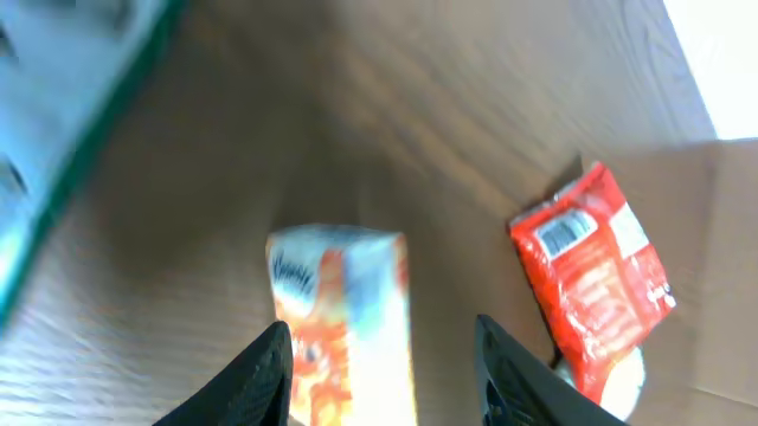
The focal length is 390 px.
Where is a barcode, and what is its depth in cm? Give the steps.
Position in the image: (570, 228)
Endpoints: (558, 217), (575, 245)
Size in the image = sqrt((575 - 558)^2 + (245 - 217)^2) = 33 px
Real size: about 2.1 cm
Depth = focal length * real size / size in the image = 390 * 2.1 / 33 = 24.8 cm
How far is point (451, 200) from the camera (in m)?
0.221
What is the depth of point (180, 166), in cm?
13.2
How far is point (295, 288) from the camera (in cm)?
12.9
